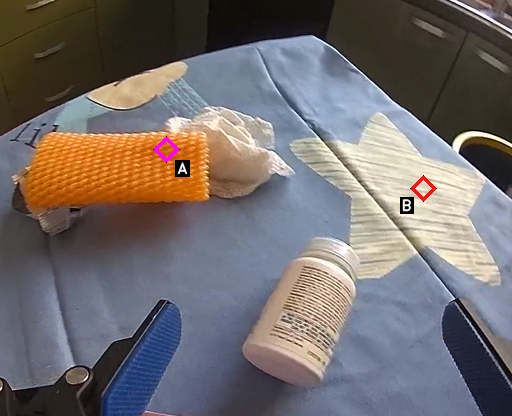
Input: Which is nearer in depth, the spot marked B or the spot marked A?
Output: The spot marked A
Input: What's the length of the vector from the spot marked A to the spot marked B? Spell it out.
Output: Twenty-four centimetres
